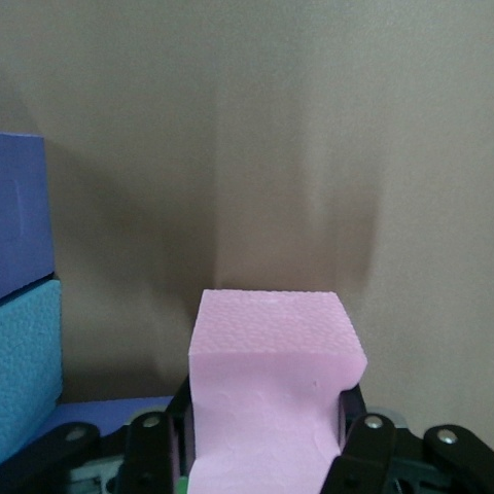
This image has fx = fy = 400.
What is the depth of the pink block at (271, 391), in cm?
13.1
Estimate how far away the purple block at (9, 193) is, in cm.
14.9
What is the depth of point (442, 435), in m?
0.108
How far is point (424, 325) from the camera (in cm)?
19.0
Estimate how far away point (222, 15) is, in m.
0.156
